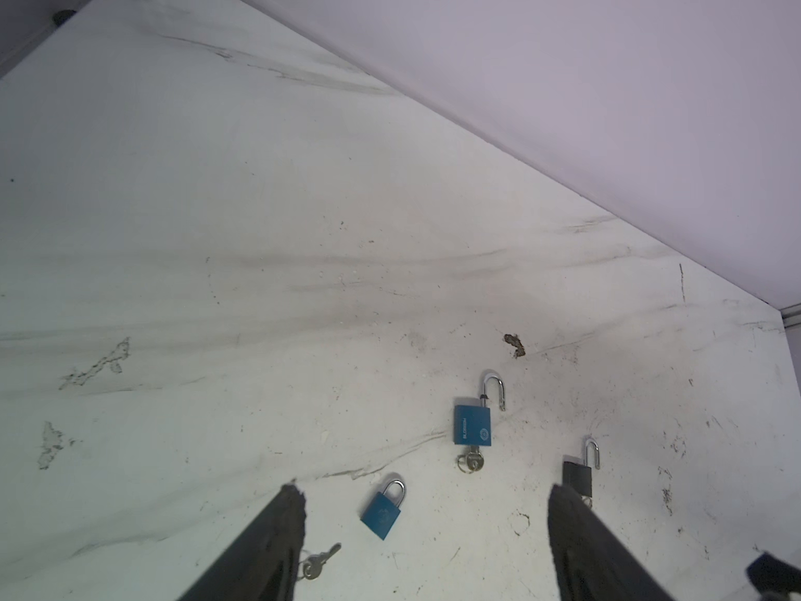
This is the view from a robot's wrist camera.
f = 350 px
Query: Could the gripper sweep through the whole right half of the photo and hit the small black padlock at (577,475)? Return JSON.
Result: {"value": "yes"}
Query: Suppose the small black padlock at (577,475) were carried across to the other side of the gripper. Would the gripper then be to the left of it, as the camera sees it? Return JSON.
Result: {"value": "no"}
